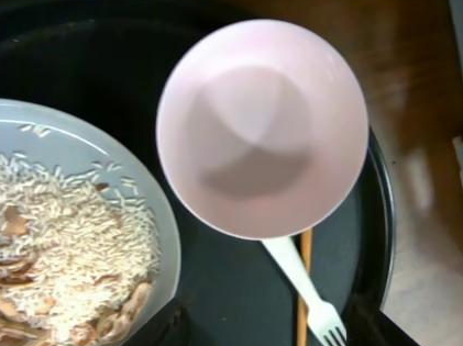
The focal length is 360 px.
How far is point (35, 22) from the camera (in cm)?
18.9
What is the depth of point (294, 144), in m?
0.247
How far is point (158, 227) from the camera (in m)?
0.234
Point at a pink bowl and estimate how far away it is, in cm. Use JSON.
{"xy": [262, 143], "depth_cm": 24.2}
